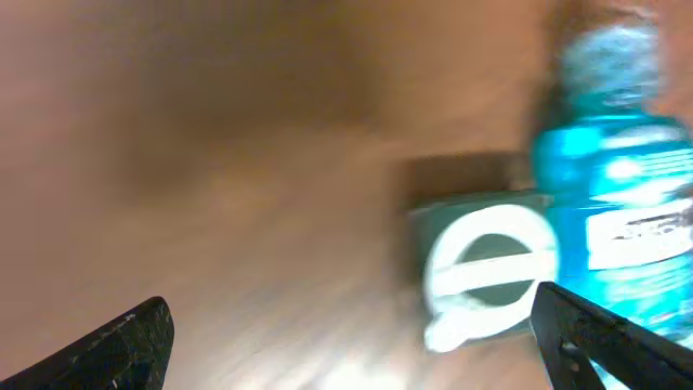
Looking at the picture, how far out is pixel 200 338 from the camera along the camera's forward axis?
0.15 meters

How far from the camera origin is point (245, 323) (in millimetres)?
157

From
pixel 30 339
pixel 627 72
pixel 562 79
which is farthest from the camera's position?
pixel 562 79

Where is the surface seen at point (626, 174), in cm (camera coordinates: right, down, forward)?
(12.3, -0.8, 15.1)

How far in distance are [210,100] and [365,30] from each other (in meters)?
0.08

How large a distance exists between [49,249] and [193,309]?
60 mm

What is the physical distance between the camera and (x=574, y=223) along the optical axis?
0.516 ft

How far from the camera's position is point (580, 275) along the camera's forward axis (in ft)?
0.52

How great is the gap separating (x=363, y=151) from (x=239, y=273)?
3.10 inches

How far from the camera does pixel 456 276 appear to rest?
0.15 m

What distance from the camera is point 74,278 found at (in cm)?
14.0

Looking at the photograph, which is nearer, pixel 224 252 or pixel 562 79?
pixel 224 252

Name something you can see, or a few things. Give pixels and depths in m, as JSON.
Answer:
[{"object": "blue bottle", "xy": [623, 206], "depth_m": 0.152}]

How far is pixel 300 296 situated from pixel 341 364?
40 millimetres

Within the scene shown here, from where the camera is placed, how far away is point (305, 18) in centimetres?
15.8

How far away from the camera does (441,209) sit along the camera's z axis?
154 millimetres

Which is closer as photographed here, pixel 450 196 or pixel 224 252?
pixel 224 252

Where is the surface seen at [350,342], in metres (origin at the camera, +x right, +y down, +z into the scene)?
(0.003, 0.072, 0.168)
